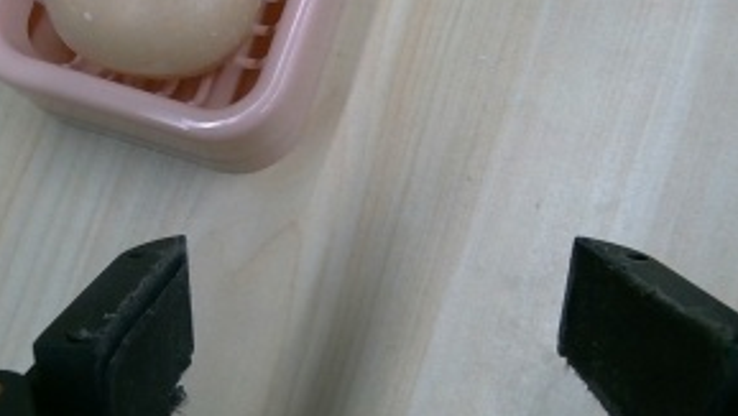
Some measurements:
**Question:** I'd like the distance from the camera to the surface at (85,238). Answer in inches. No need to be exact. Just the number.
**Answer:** 6

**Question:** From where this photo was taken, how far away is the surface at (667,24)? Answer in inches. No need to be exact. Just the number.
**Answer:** 7

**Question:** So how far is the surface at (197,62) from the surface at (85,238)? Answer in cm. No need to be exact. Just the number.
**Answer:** 7

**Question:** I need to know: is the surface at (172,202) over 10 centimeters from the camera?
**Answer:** yes

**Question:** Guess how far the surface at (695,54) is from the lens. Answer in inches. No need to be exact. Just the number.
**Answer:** 7

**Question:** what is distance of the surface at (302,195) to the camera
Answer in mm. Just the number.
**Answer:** 162

